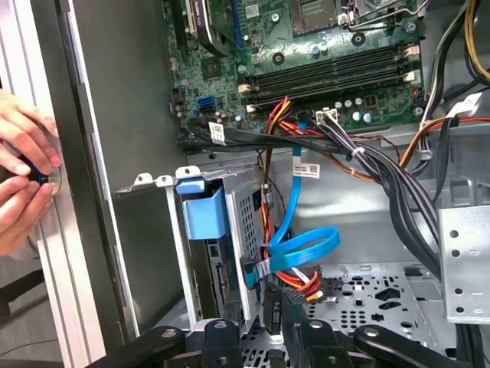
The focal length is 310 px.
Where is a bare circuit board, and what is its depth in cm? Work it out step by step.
Pixel: (302, 50)
Edge pixels: (171, 65), (420, 65)
Size in pixels = 420 - 171 = 249 px
True size ≈ 24.3 cm
Depth = focal length · true size / size in pixels = 310 · 24.3 / 249 = 30.3 cm
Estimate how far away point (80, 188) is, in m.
0.201
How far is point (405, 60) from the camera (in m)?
0.260
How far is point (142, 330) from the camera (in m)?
0.218
